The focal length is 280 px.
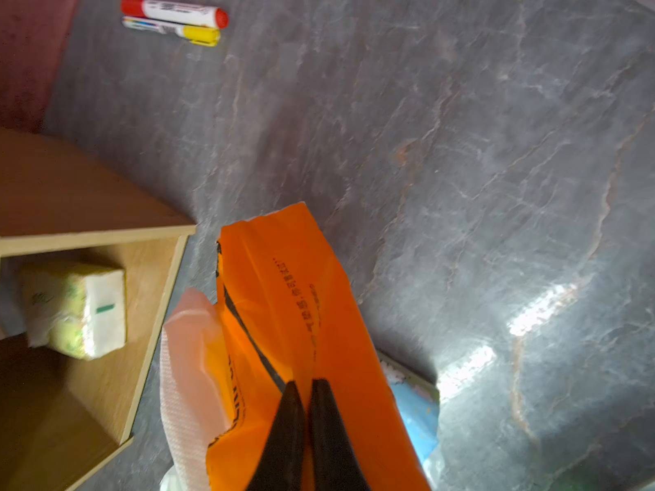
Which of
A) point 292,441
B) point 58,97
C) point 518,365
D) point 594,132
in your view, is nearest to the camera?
point 292,441

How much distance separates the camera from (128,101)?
1.048 feet

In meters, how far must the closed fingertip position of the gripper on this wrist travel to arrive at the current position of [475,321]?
0.182

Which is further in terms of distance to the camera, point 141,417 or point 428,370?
point 141,417

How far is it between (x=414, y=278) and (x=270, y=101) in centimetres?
20.5

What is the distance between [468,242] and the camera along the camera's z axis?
22.6 cm

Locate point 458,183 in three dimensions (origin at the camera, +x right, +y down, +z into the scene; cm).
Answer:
(10.1, -4.5, 22.4)

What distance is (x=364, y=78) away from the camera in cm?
23.7

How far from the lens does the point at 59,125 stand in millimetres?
366

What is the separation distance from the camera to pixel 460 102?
0.716ft

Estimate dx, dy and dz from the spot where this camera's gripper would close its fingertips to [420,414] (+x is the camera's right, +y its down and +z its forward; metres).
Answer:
(0.075, 0.066, 0.114)

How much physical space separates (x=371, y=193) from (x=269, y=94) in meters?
0.136

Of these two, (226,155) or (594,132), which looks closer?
(594,132)

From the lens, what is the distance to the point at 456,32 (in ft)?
0.704

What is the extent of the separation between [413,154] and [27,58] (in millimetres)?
506

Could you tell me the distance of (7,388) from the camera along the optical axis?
34.7 centimetres

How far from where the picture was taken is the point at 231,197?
0.287 meters

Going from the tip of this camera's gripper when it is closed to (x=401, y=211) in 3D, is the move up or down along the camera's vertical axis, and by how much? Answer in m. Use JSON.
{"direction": "up", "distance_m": 0.076}

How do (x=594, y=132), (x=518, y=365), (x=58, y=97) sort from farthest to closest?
(x=58, y=97)
(x=518, y=365)
(x=594, y=132)

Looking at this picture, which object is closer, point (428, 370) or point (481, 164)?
point (481, 164)

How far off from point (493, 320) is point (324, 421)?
0.649 feet

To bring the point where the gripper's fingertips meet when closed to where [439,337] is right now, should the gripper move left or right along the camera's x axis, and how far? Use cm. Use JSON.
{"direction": "right", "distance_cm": 9.9}

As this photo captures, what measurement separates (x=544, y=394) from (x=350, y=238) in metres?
0.181

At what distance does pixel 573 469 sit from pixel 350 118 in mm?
304

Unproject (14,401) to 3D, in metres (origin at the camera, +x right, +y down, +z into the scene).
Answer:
(-0.424, 0.197, 0.340)

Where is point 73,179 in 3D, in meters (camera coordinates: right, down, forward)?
(-0.266, -0.065, 0.265)

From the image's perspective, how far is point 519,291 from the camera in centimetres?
21.9
